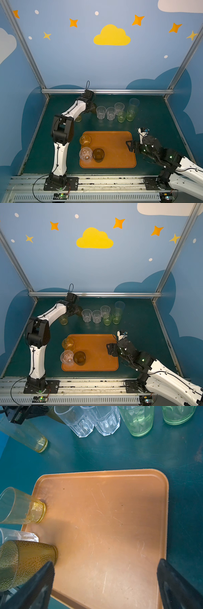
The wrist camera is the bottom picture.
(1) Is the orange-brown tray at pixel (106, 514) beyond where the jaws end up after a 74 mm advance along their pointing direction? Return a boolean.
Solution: True
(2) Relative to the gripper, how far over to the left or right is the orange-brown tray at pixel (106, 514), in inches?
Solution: 0.5 in right.
